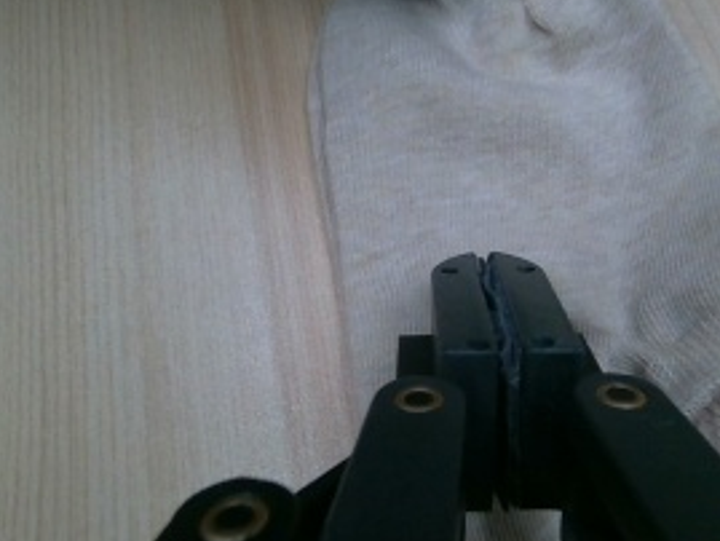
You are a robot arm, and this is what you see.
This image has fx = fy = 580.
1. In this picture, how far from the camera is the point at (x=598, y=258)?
It's 99 millimeters away.
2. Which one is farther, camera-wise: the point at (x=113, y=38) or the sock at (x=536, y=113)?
The point at (x=113, y=38) is farther.
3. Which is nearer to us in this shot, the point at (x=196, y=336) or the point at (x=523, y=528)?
The point at (x=523, y=528), by the look of it.
